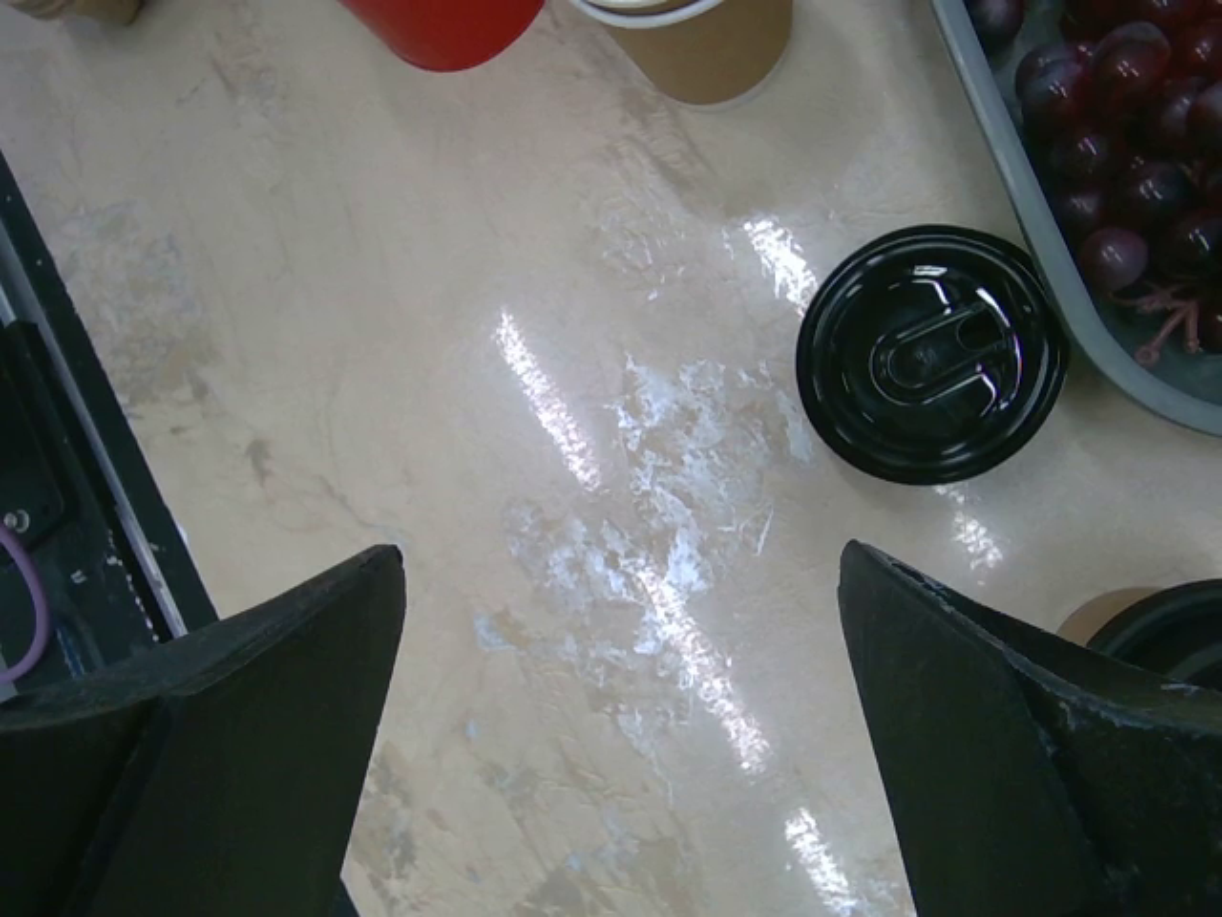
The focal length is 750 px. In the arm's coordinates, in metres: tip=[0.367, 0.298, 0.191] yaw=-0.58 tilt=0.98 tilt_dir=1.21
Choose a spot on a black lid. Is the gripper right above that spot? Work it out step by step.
Black lid: at (930, 344)
Where the gripper would land: (750, 539)
Gap right in the image ≈ 0.071 m
Gap up in the image ≈ 0.072 m
Image right, in the arm's axes = (cos(yaw), sin(yaw)) = (cos(-0.58), sin(-0.58)) = (0.836, -0.548)
Image up, in the arm's axes = (-sin(yaw), cos(yaw)) = (0.548, 0.836)
Move = gap right × image right + gap up × image up = 0.071 × (0.836, -0.548) + 0.072 × (0.548, 0.836) = (0.099, 0.021) m
Target = tip + move = (0.367, 0.298) + (0.099, 0.021) = (0.466, 0.319) m
Distance to move = √(0.099² + 0.021²) = 0.101 m
Lined up (within 0.02 m)? 0.101 ≥ 0.02, so no
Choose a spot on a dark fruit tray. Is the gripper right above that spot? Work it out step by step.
Dark fruit tray: at (1190, 405)
Where the gripper would land: (750, 539)
Gap right in the image ≈ 0.138 m
Gap up in the image ≈ 0.040 m
Image right, in the arm's axes = (cos(yaw), sin(yaw)) = (cos(-0.58), sin(-0.58)) = (0.836, -0.548)
Image up, in the arm's axes = (-sin(yaw), cos(yaw)) = (0.548, 0.836)
Move = gap right × image right + gap up × image up = 0.138 × (0.836, -0.548) + 0.040 × (0.548, 0.836) = (0.137, -0.042) m
Target = tip + move = (0.367, 0.298) + (0.137, -0.042) = (0.504, 0.256) m
Distance to move = √(0.137² + (-0.042)²) = 0.143 m
Lined up (within 0.02 m)? 0.143 ≥ 0.02, so no
